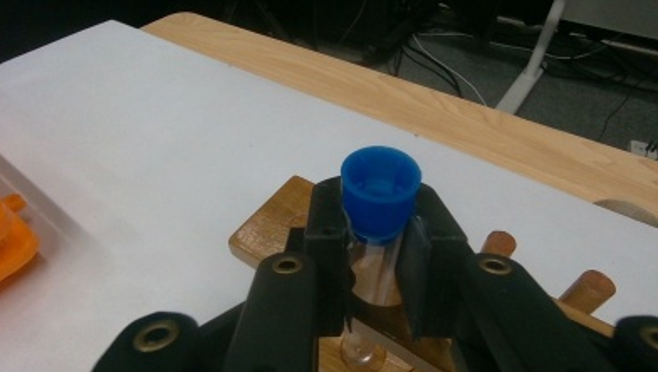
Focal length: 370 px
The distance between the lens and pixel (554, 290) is 0.189 metres.
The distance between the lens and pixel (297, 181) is 0.130 metres.
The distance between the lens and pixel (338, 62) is 0.399 metres.
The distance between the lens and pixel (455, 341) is 0.071 metres.
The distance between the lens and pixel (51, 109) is 0.315 metres.
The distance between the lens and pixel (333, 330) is 0.082 metres.
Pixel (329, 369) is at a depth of 0.154 metres.
